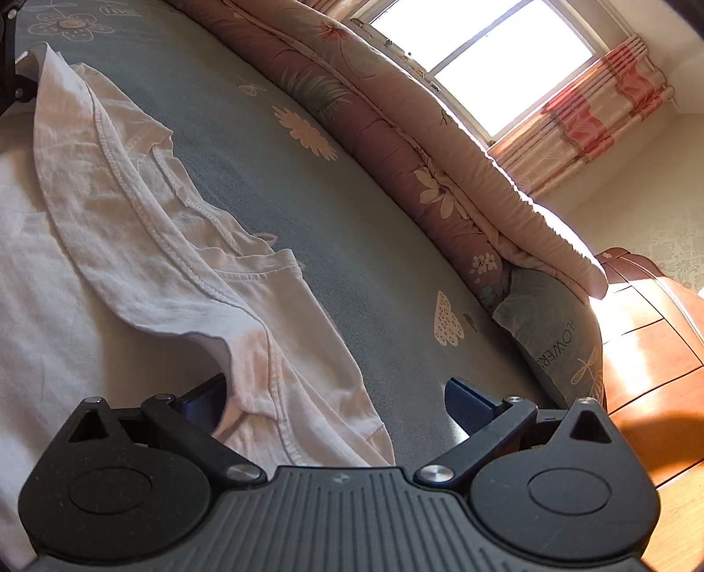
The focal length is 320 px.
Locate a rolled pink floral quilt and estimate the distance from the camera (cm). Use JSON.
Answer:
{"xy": [418, 145], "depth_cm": 65.0}

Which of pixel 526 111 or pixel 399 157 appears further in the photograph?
pixel 526 111

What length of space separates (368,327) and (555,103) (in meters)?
2.22

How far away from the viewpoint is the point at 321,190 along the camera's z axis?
1.300 ft

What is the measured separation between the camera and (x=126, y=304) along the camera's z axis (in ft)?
0.38

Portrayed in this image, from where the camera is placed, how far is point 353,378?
202 millimetres

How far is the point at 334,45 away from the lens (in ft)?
1.88

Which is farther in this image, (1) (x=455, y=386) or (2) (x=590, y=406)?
(1) (x=455, y=386)

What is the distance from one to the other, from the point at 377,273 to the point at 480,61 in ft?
7.57

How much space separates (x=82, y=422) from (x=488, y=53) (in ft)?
8.55

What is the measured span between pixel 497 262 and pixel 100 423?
0.74m

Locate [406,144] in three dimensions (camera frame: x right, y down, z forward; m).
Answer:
(0.144, -0.342, 0.641)

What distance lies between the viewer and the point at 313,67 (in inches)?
23.80

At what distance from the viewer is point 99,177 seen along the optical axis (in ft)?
0.42

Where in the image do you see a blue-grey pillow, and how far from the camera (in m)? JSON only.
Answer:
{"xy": [549, 339], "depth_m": 0.558}

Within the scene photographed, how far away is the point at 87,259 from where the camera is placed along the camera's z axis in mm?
113

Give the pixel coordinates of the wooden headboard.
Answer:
(650, 343)

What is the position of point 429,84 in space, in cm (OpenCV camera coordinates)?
(61.0, -148.9, 182.3)

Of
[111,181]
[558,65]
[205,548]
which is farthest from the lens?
[558,65]

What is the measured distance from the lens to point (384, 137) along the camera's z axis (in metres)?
0.63
